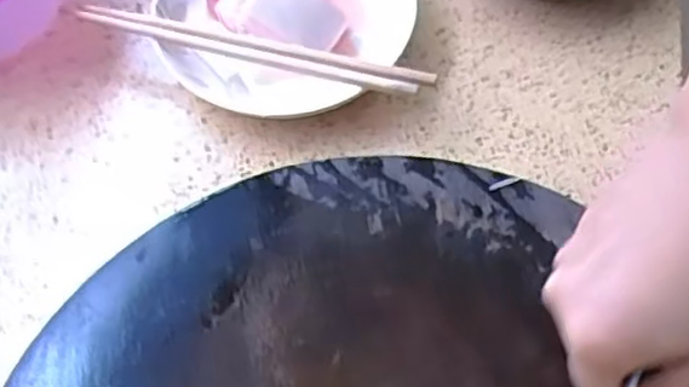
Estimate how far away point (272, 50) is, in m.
0.485
